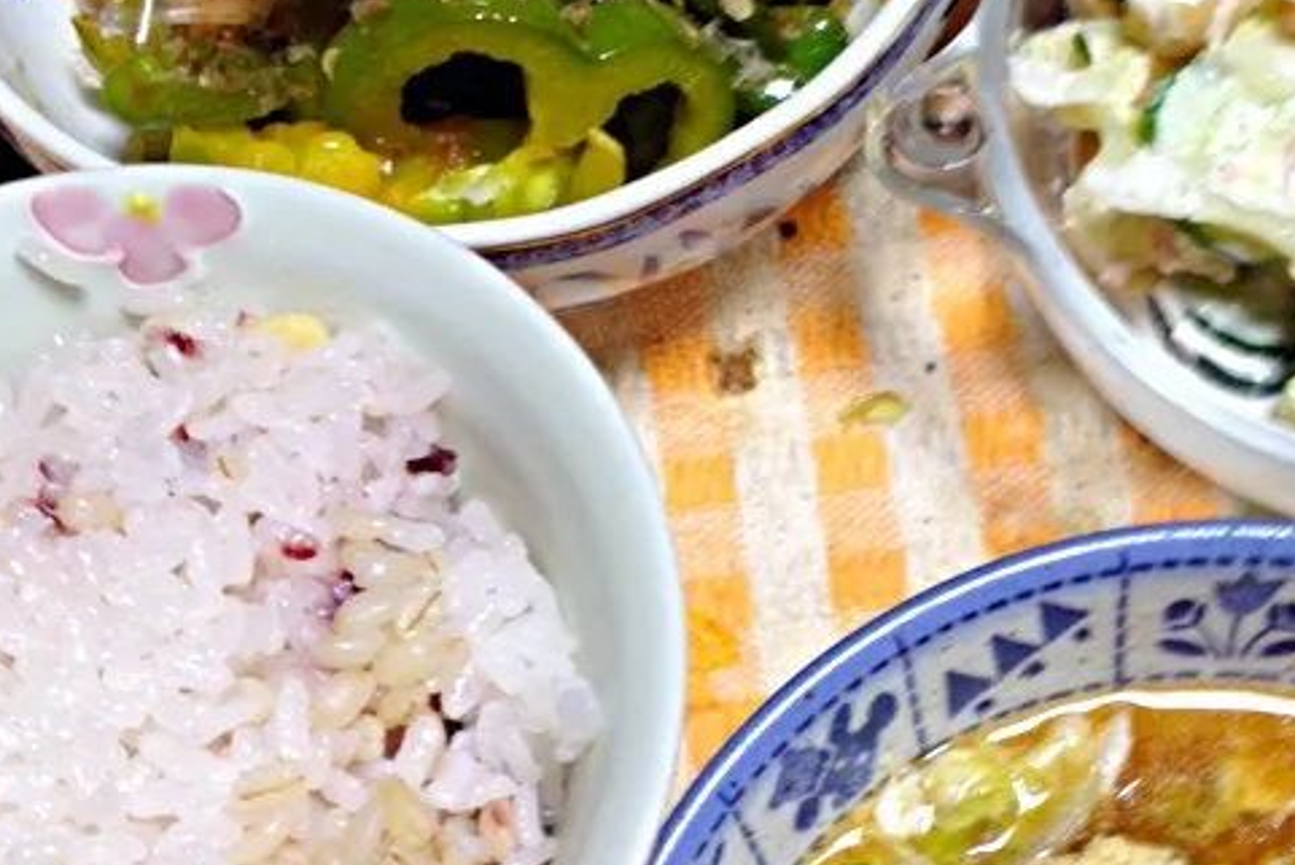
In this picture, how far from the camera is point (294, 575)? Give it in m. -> It's about 0.386 meters away.
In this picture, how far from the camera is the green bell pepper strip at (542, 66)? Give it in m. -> It's about 0.391 meters away.
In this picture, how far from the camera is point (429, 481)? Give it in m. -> It's about 0.390 meters away.
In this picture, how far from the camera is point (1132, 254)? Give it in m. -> It's about 0.411 meters away.
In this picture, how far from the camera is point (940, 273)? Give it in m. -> It's about 0.431 meters away.
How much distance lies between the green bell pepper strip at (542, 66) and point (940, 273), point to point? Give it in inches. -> Around 2.8 inches, point to point.
